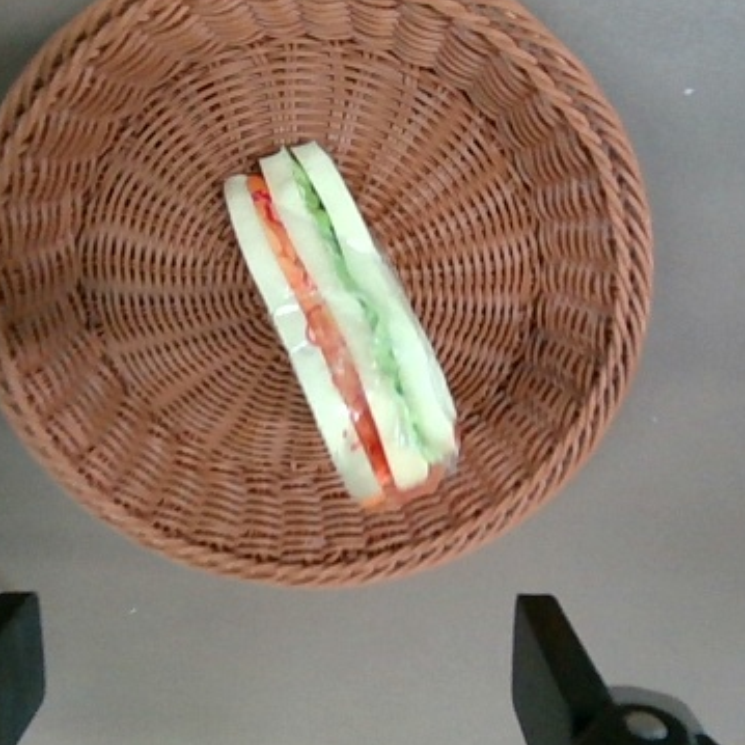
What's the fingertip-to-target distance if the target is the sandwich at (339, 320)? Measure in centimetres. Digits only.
16.1
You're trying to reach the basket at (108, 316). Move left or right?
left
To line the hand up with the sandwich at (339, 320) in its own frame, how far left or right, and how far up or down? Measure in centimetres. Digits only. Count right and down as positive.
[1.1, -3.8]
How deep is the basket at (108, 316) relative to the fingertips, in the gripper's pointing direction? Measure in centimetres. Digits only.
23.7
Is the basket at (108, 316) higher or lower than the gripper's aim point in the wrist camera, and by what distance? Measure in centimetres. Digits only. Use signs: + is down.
-3.0
